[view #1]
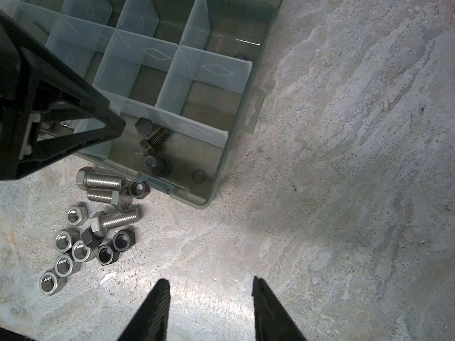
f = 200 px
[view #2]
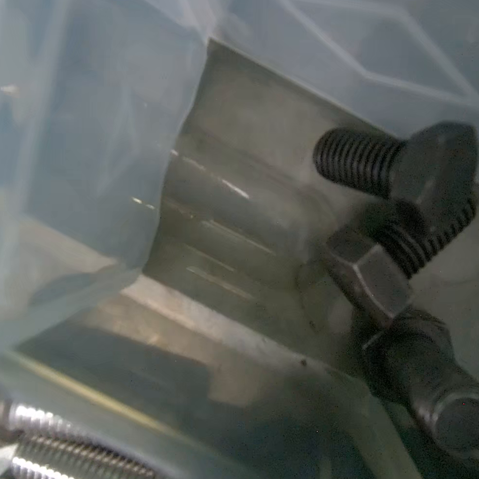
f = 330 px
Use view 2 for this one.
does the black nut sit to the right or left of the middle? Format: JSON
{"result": "right"}
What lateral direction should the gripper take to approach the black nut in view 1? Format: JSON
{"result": "left"}
